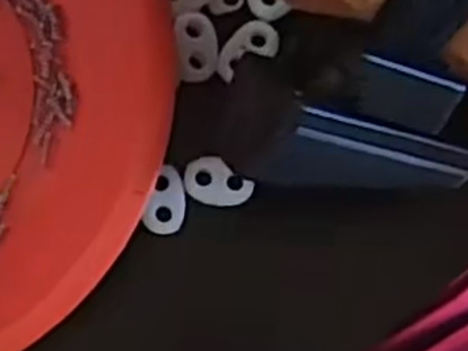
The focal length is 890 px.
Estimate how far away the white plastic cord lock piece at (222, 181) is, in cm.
28.9
